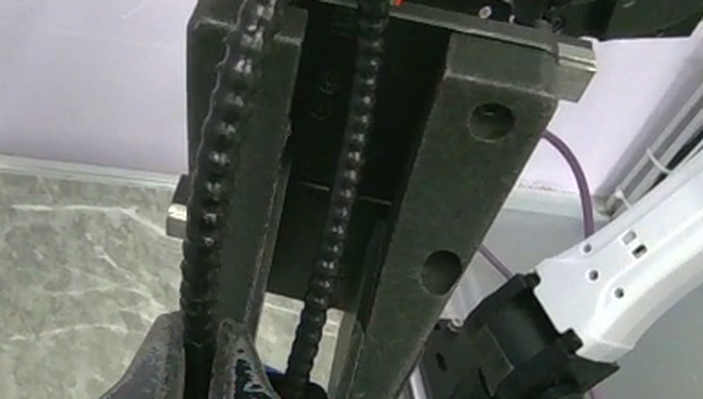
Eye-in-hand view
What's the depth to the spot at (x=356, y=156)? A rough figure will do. 16 centimetres.
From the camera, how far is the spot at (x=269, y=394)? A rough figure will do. 10 centimetres.
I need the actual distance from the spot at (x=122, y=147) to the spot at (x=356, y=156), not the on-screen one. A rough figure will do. 59 centimetres.
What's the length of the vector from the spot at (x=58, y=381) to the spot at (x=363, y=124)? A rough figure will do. 44 centimetres.
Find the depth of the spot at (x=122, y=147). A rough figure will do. 71 centimetres.
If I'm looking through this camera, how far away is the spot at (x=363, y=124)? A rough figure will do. 16 centimetres.
